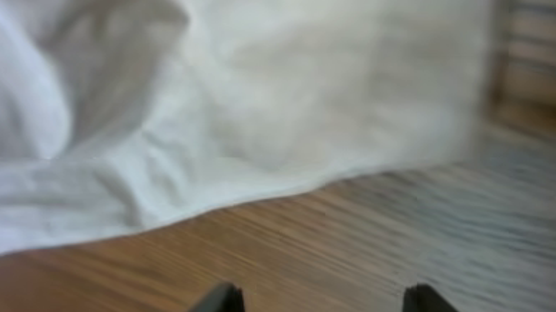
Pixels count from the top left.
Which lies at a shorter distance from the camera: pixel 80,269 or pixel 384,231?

Pixel 384,231 is the nearer one.

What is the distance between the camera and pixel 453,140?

It's about 12.4 cm away.

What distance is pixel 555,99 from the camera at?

10.5 cm, roughly.

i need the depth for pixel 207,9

Looks like 14.6 cm.

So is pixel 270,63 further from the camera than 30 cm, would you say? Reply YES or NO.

NO

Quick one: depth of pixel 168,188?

Somewhere near 18.9 cm.

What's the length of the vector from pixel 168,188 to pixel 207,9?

7.6 cm or so.

